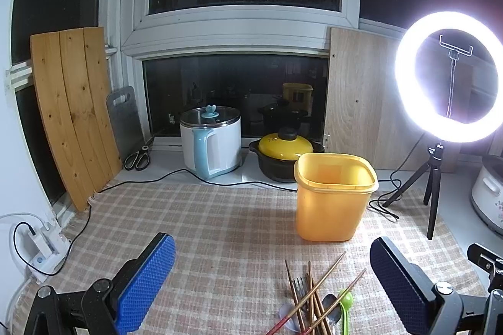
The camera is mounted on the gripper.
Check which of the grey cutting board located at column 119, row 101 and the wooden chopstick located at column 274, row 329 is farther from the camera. I think the grey cutting board.
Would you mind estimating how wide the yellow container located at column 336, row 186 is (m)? It measures about 0.123 m.
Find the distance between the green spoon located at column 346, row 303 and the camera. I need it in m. Looks like 0.308 m.
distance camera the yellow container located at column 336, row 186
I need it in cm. The yellow container located at column 336, row 186 sits about 35.4 cm away.
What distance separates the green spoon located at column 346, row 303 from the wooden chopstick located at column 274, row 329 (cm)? Somewhere around 11.8 cm.
